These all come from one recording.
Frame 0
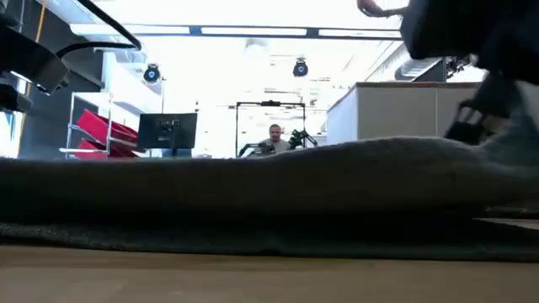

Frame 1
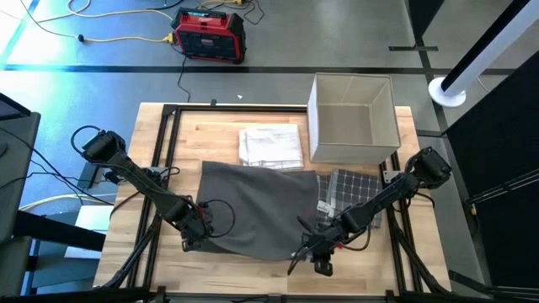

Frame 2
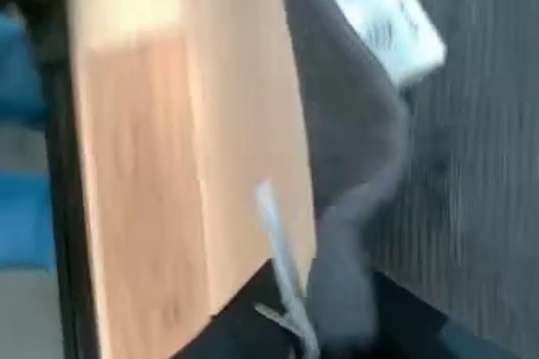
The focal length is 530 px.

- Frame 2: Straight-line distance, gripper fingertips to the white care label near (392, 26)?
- about 6.7 centimeters
